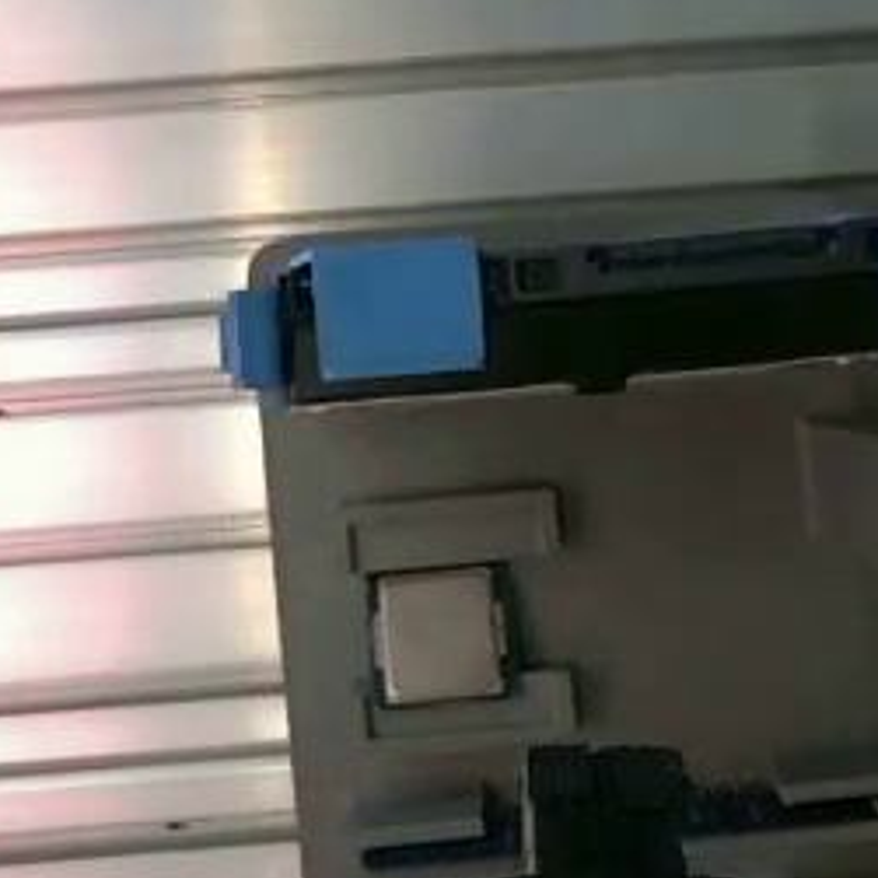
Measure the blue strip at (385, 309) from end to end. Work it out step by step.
Physical span ≈ 2.6 cm
Edge pixels: (318, 315), (482, 302)
Span in pixels = √((482 − 318)² + (315 − 302)²) = 165 px
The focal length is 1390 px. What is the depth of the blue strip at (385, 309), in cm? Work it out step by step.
Depth = focal length × physical span ÷ span in pixels = 1390 × 2.6 ÷ 165 = 21.9 cm
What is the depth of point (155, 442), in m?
0.375
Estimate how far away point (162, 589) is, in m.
0.374
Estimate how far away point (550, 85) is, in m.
0.382
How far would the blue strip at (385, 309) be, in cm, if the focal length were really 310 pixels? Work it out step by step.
Depth = focal length × physical span ÷ span in pixels = 310 × 2.6 ÷ 165 = 4.9 cm
